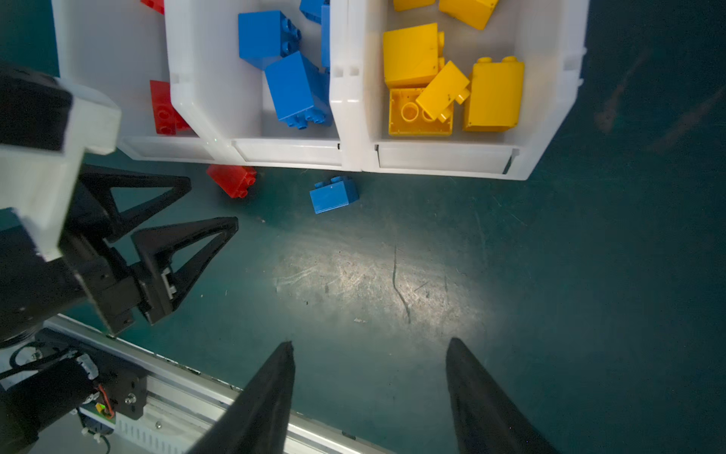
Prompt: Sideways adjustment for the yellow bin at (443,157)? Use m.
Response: Roughly 0.059 m right.

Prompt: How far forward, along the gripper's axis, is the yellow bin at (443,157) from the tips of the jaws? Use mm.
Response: 117 mm from the fingertips.

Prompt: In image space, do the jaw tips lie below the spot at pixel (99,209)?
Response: Yes.

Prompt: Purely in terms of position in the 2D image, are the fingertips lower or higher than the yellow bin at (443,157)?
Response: The fingertips are lower in the 2D image.

